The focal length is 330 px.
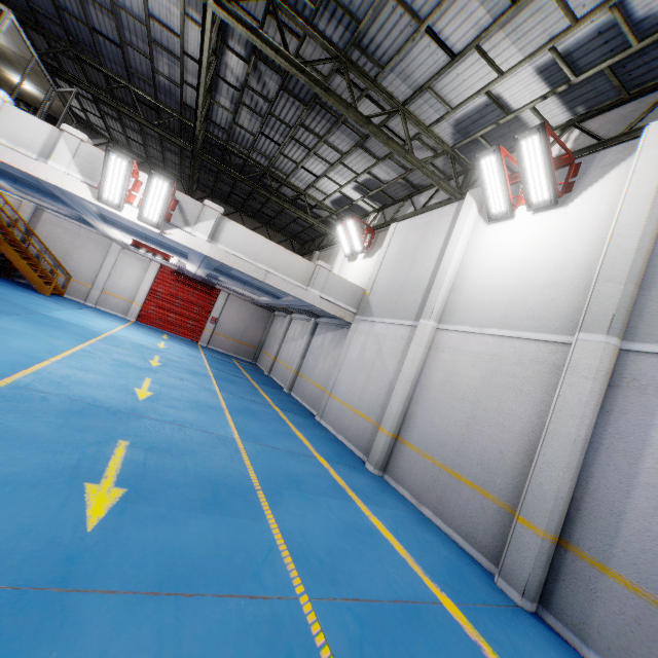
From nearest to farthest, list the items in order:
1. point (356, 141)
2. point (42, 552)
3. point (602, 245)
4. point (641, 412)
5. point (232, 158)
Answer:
point (42, 552) < point (641, 412) < point (602, 245) < point (356, 141) < point (232, 158)

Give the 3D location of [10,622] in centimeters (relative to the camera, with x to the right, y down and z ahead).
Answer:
(-198, 183, 205)

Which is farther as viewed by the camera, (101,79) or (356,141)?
(101,79)

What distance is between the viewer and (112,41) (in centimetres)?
1063

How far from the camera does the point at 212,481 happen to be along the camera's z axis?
4715 mm

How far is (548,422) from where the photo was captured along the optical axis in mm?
5238

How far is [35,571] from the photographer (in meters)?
2.43

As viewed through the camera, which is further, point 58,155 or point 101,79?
point 101,79

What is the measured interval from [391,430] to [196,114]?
37.5 ft

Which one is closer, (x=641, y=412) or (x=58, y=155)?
(x=641, y=412)

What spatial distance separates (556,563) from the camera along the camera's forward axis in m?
4.66

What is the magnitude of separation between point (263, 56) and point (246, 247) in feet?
16.9

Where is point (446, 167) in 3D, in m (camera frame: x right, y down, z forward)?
(3.70, -5.09, 10.35)

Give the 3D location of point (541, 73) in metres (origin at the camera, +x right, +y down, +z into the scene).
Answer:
(4.31, -5.18, 6.67)

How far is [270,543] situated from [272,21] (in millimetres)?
10619

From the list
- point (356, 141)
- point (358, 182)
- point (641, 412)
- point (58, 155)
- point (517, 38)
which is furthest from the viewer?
point (358, 182)

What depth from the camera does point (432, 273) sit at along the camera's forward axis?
31.3 feet

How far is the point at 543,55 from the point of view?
6340mm

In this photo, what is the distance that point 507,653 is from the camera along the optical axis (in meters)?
3.57

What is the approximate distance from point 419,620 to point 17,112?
517 inches

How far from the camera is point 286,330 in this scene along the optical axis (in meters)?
19.5

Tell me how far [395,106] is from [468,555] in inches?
401

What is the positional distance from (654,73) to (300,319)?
14683mm
